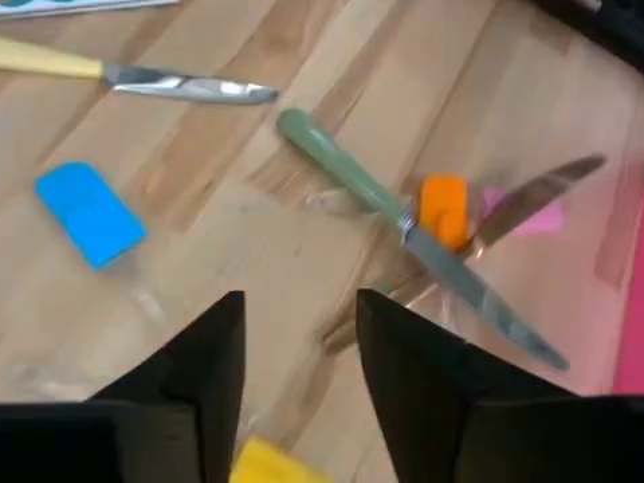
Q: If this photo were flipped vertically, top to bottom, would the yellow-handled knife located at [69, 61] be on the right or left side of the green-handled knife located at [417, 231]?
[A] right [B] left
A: B
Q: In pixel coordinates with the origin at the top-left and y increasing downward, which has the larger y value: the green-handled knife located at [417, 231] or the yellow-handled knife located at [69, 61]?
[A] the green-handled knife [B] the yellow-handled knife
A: A
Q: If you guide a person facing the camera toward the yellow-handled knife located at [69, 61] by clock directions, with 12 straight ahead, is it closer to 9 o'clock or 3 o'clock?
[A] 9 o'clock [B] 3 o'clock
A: B
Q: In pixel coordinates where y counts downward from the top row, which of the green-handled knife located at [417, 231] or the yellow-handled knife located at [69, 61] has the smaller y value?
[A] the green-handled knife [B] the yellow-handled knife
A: B
